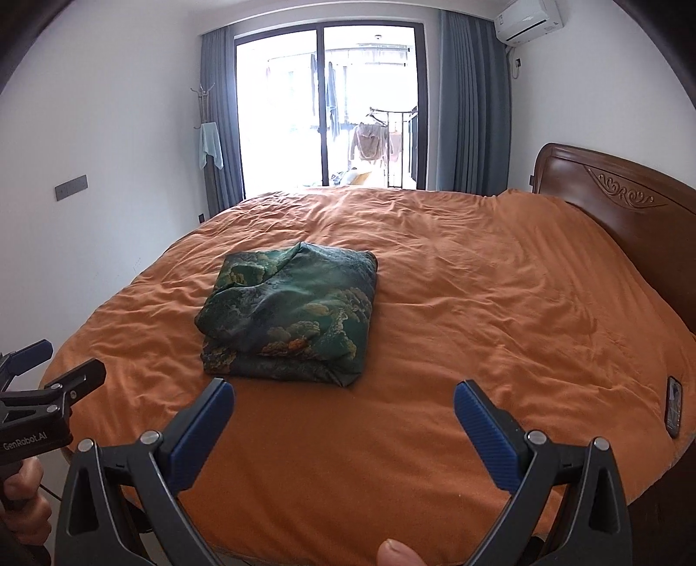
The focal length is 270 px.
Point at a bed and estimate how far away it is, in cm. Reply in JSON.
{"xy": [479, 348], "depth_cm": 42.0}
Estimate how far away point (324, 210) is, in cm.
112.1
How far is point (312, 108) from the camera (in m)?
2.153
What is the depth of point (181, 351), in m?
0.417
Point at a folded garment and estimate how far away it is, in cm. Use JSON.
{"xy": [292, 314], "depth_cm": 35.9}
